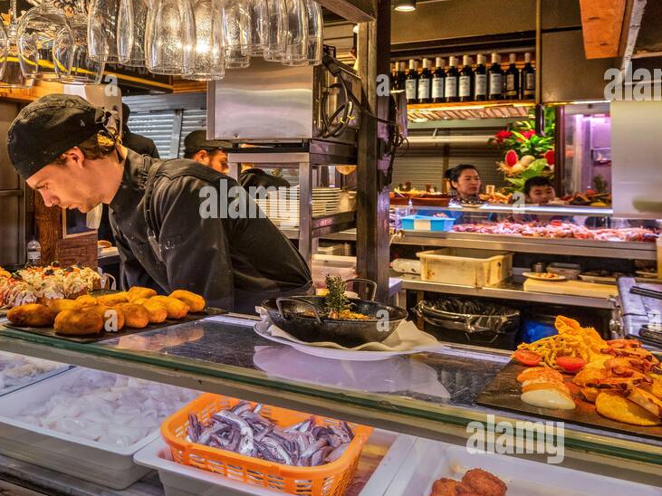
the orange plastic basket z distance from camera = 76.0 centimeters
